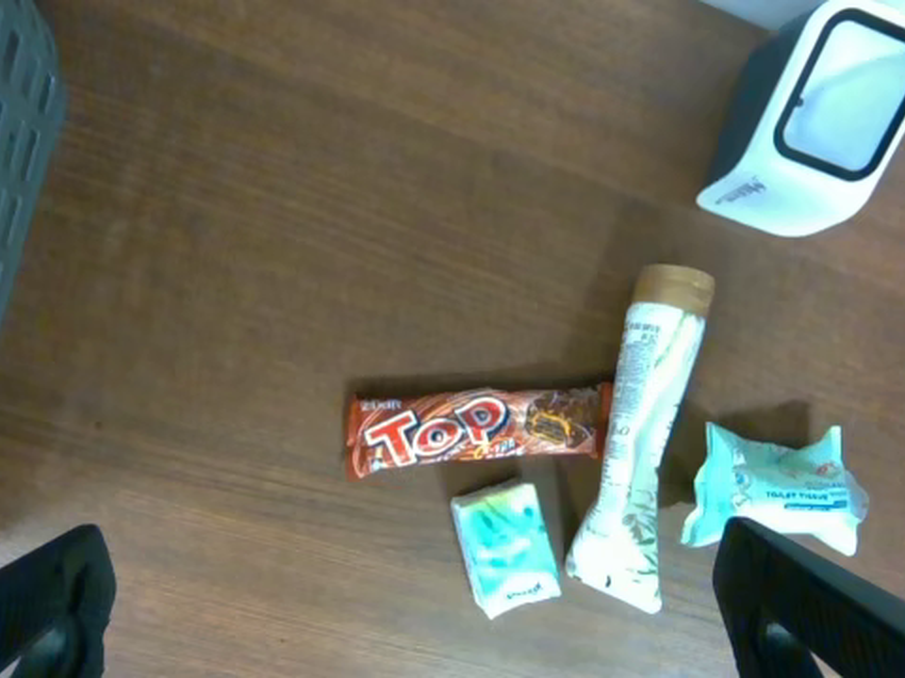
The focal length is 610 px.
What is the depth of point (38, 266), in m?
0.367
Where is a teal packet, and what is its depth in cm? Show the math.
Position in the image: (498, 515)
Endpoints: (489, 488), (522, 604)
Apparent size = √((522 − 489)² + (604 − 488)²) = 121 px
Actual size ≈ 7.8 cm
Distance from the camera = focal length × actual size ÷ apparent size = 610 × 7.8 ÷ 121 = 39.3 cm
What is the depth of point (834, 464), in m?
0.421
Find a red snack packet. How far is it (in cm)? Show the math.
Position in the image: (474, 424)
Endpoints: (347, 439), (606, 420)
Apparent size = √((606 − 347)² + (439 − 420)²) = 260 px
Actual size ≈ 17.1 cm
Distance from the camera = focal length × actual size ÷ apparent size = 610 × 17.1 ÷ 260 = 40.1 cm
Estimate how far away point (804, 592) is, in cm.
7.6
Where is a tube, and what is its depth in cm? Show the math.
Position in the image: (615, 547)
Endpoints: (612, 593), (666, 266)
Apparent size = √((666 − 612)² + (593 − 266)²) = 331 px
Actual size ≈ 21.2 cm
Distance from the camera = focal length × actual size ÷ apparent size = 610 × 21.2 ÷ 331 = 39.1 cm
